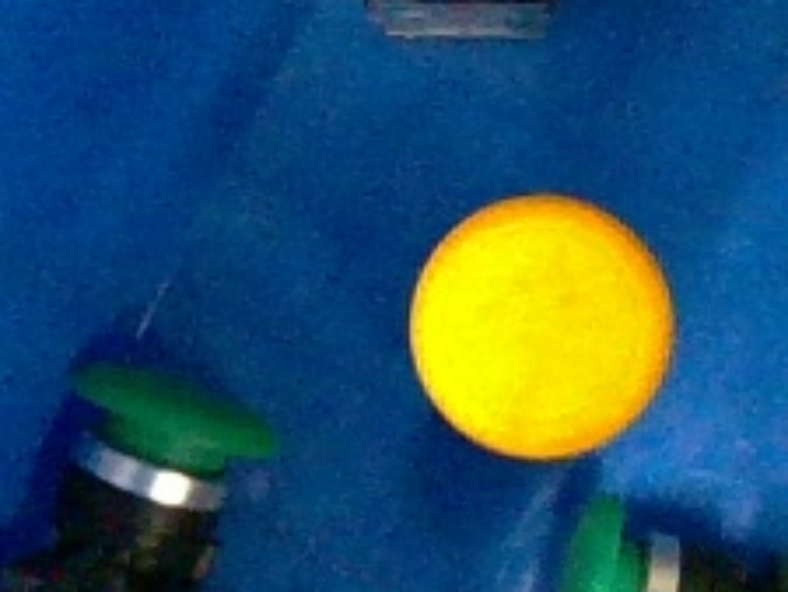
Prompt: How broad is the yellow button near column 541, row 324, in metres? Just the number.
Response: 0.038

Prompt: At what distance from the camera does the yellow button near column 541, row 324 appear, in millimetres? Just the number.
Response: 200

